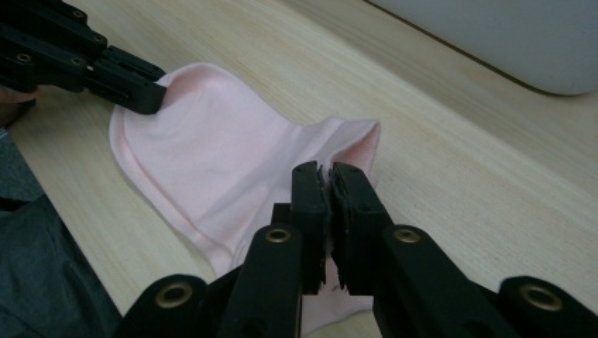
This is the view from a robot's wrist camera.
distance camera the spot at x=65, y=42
Roughly 18.4 cm.
